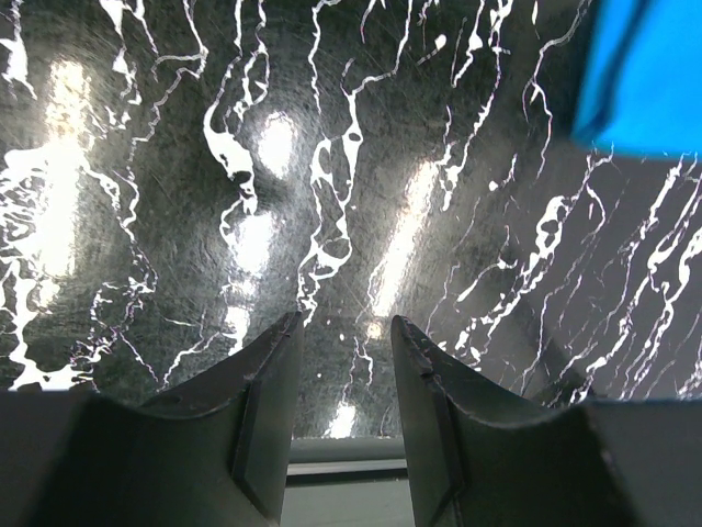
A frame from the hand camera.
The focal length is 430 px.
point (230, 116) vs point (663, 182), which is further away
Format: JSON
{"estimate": "point (663, 182)"}
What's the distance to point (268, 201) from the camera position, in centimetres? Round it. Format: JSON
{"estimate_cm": 22}
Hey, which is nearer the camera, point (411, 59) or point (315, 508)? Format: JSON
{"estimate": "point (411, 59)"}
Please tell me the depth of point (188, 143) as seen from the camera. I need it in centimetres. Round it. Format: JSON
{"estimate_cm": 20}
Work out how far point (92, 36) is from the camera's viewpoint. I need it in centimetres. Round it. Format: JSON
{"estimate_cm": 17}
